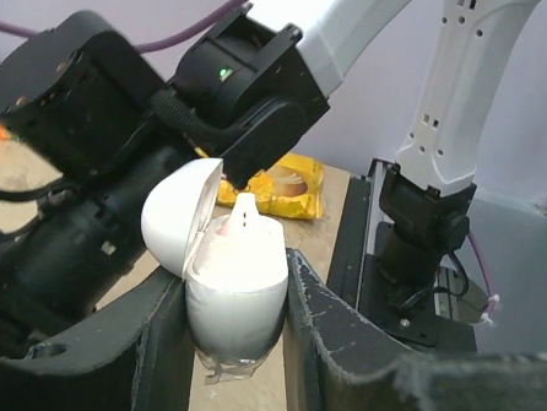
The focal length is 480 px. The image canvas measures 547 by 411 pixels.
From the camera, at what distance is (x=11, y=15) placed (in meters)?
0.84

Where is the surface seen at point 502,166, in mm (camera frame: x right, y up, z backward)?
(366, 63, -765)

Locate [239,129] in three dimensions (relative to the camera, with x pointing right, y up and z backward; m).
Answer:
(-0.018, 0.040, -0.249)

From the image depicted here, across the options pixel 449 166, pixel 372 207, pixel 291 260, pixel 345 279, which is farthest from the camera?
pixel 372 207

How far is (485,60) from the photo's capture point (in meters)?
0.39

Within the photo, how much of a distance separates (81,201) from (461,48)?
31.5 cm

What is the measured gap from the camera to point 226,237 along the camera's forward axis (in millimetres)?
120

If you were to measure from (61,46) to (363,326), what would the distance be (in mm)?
184

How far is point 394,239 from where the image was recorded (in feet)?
1.74

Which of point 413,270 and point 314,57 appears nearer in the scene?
point 314,57

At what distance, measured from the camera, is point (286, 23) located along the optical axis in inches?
10.12

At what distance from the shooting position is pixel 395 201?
0.50 meters

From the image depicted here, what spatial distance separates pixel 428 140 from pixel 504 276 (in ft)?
0.89

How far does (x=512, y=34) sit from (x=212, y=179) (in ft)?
1.17

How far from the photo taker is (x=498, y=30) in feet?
1.21

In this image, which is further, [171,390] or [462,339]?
[462,339]

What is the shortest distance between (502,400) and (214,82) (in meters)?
0.25

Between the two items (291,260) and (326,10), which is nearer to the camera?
(291,260)

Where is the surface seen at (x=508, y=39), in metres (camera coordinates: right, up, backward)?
(0.191, 0.135, -0.382)

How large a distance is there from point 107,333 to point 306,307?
37 mm

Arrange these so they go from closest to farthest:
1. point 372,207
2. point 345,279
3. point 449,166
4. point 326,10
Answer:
point 326,10 < point 449,166 < point 345,279 < point 372,207

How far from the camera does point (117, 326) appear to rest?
0.08 meters

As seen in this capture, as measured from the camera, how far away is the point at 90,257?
248mm
